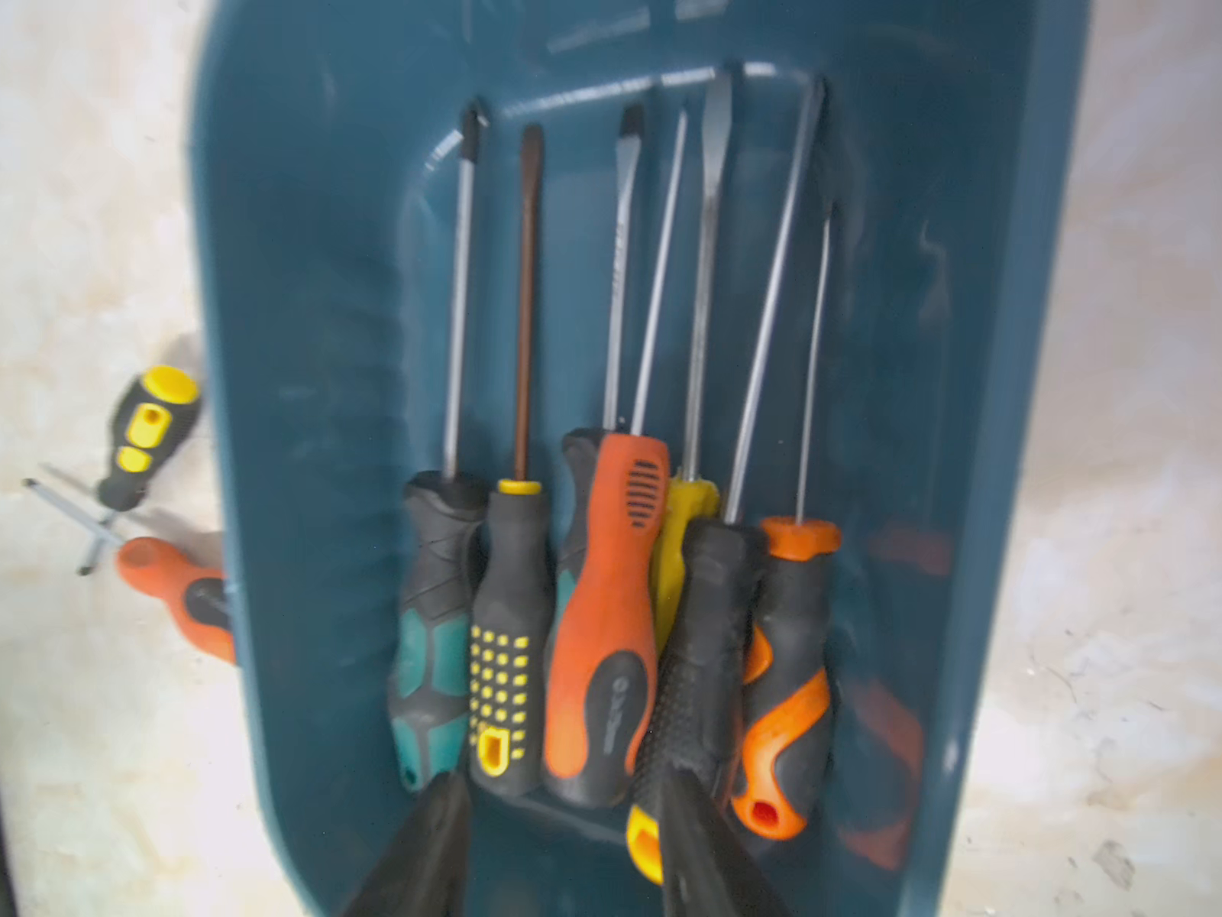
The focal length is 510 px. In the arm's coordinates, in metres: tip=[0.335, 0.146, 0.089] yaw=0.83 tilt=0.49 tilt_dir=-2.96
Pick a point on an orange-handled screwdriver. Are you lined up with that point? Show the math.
Orange-handled screwdriver: at (155, 568)
Going straight down, the gripper lands at: (617, 692)
Gap right in the image: about -0.231 m
Gap up in the image: about -0.010 m, ignoring height (the point only appears above the landing spot because of the viewpoint)
Image right, in the arm's axes = (cos(yaw), sin(yaw)) = (cos(0.83), sin(0.83)) = (0.675, 0.738)
Image up, in the arm's axes = (-sin(yaw), cos(yaw)) = (-0.738, 0.675)
Move = gap right * image right + gap up * image up = -0.231 * (0.675, 0.738) + (-0.010) * (-0.738, 0.675) = (-0.149, -0.177) m
New position = tip + move = (0.335, 0.146) + (-0.149, -0.177) = (0.186, -0.031) m
Length of the move = sqrt((-0.149)^2 + (-0.177)^2) = 0.231 m
Lined up (within 0.02 m)? 0.231 >= 0.02, so no
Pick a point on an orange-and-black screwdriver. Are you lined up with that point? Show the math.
Orange-and-black screwdriver: at (786, 682)
Going straight down, the gripper lands at: (617, 692)
Gap right in the image: about 0.037 m
Gap up in the image: about -0.004 m
Image right, in the arm's axes = (cos(yaw), sin(yaw)) = (cos(0.83), sin(0.83)) = (0.675, 0.738)
Image up, in the arm's axes = (-sin(yaw), cos(yaw)) = (-0.738, 0.675)
Move = gap right * image right + gap up * image up = 0.037 * (0.675, 0.738) + (-0.004) * (-0.738, 0.675) = (0.028, 0.025) m
New position = tip + move = (0.335, 0.146) + (0.028, 0.025) = (0.363, 0.171) m
Length of the move = sqrt(0.028^2 + 0.025^2) = 0.038 m
Lined up (within 0.02 m)? 0.038 >= 0.02, so no
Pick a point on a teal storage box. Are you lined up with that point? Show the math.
Teal storage box: at (338, 90)
Going straight down, the gripper lands at: (617, 692)
Gap right in the image: about -0.073 m
Gap up in the image: about 0.134 m
Image right, in the arm's axes = (cos(yaw), sin(yaw)) = (cos(0.83), sin(0.83)) = (0.675, 0.738)
Image up, in the arm's axes = (-sin(yaw), cos(yaw)) = (-0.738, 0.675)
Move = gap right * image right + gap up * image up = -0.073 * (0.675, 0.738) + 0.134 * (-0.738, 0.675) = (-0.148, 0.037) m
New position = tip + move = (0.335, 0.146) + (-0.148, 0.037) = (0.187, 0.183) m
Length of the move = sqrt((-0.148)^2 + 0.037^2) = 0.153 m
Lined up (within 0.02 m)? 0.153 >= 0.02, so no
